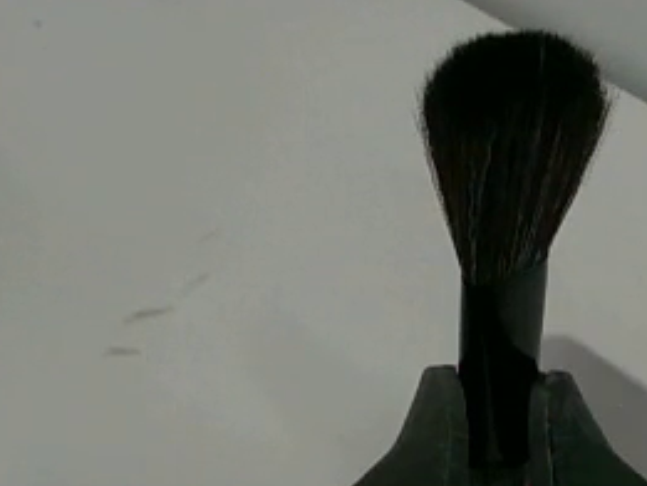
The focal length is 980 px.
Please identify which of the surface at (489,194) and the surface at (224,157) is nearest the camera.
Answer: The surface at (489,194)
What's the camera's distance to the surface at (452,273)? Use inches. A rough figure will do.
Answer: Around 15 inches
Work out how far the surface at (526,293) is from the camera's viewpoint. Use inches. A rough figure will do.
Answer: Around 5 inches
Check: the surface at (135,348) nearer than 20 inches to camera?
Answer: Yes
